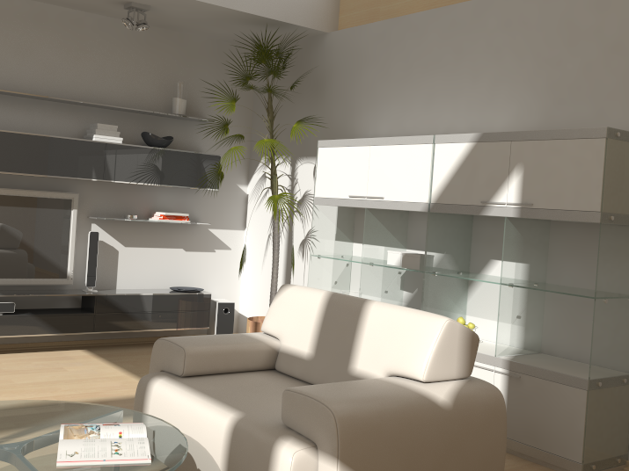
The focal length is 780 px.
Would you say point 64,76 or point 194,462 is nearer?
point 194,462

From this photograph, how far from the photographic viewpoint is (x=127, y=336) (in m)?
6.71

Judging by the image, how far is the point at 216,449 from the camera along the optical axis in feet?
10.1

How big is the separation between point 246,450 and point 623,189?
7.54 feet

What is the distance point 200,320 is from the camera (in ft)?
22.2

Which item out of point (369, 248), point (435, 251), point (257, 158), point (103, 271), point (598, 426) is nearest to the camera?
point (598, 426)

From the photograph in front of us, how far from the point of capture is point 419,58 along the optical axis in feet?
18.0

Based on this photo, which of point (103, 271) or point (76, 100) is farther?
point (103, 271)

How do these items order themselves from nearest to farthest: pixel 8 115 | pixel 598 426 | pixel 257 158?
pixel 598 426 < pixel 8 115 < pixel 257 158

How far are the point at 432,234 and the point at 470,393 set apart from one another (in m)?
1.78

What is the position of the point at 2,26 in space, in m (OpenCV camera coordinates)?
(-2.35, -1.58, 5.94)

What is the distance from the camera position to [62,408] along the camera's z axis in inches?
127

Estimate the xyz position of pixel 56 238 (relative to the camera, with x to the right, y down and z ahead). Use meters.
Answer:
(-2.02, 0.02, 6.21)

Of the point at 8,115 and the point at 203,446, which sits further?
the point at 8,115

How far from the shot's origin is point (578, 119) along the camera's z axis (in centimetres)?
439

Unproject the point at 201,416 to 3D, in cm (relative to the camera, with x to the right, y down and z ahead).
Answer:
(-46, 73, 320)

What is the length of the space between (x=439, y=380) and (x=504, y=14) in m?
2.68

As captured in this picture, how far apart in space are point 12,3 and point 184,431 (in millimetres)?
4113

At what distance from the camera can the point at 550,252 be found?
14.8 feet

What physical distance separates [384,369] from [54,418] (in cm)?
133

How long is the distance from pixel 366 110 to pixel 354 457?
143 inches

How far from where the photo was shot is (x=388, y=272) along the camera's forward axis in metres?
5.42

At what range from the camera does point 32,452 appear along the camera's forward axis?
266 centimetres
